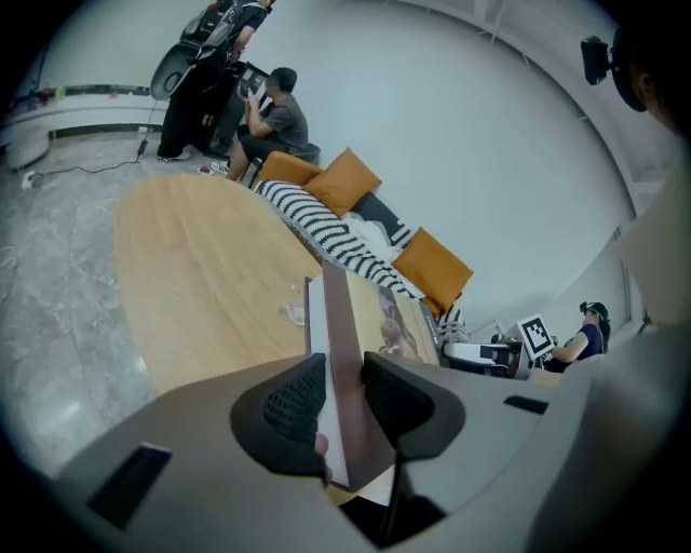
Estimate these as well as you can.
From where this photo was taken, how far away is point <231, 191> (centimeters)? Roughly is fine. 50
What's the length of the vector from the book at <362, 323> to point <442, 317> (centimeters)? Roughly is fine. 121
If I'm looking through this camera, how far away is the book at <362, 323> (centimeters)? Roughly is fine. 13
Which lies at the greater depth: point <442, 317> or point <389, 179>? point <389, 179>
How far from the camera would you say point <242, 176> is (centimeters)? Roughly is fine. 144
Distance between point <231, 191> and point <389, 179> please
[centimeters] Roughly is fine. 120
